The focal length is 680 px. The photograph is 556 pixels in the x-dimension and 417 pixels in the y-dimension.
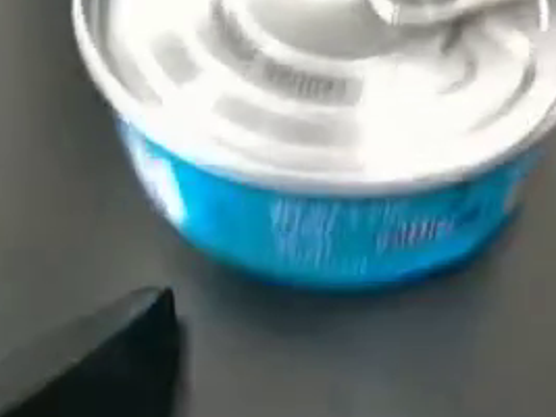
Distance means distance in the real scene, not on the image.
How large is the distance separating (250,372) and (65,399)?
0.112ft

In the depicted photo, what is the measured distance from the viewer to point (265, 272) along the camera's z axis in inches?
4.33

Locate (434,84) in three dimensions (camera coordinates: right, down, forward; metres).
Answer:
(0.023, -0.018, 0.095)

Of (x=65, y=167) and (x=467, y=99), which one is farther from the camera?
(x=65, y=167)

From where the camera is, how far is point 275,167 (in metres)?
0.090

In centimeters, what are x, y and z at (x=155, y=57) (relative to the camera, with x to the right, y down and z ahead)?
(-1.7, -2.2, 9.9)

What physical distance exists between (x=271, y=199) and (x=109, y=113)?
55 mm

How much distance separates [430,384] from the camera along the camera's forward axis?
104mm

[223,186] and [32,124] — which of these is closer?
[223,186]

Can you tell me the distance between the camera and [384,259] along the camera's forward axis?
10.3 cm

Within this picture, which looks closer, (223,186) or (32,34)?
(223,186)

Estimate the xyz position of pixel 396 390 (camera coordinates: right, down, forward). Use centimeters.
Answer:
(1.9, 2.8, 10.4)

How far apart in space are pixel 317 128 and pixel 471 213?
28 mm

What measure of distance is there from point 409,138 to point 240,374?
45 mm

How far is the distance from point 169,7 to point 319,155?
0.035 meters

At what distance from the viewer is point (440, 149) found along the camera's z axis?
0.090 metres

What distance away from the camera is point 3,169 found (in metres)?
0.128

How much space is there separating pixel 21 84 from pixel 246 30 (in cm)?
5.9

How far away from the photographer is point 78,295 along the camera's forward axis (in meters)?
0.115

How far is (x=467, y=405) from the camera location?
0.334 ft

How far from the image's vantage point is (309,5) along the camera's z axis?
102mm
